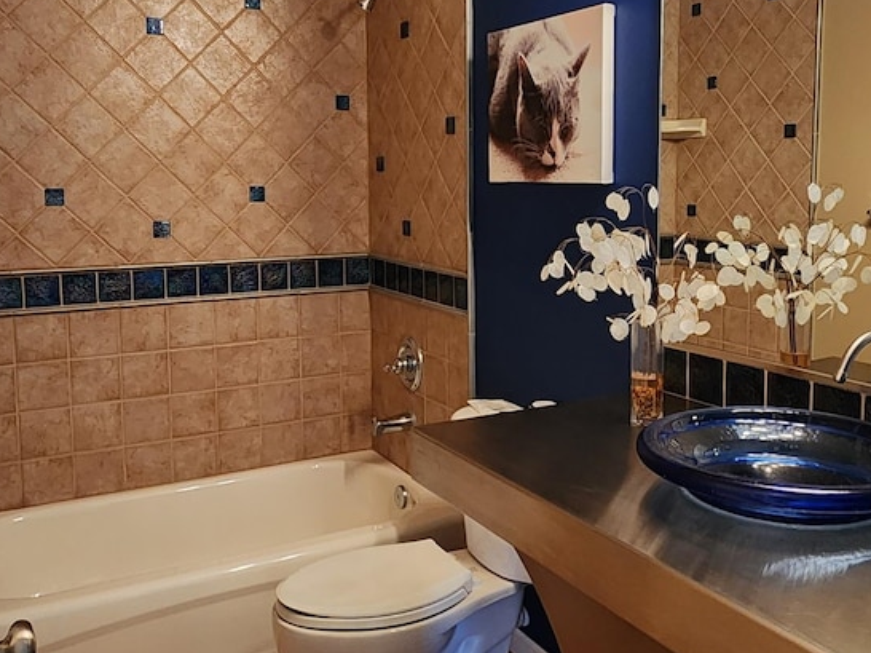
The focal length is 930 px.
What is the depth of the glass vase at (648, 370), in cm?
172.0
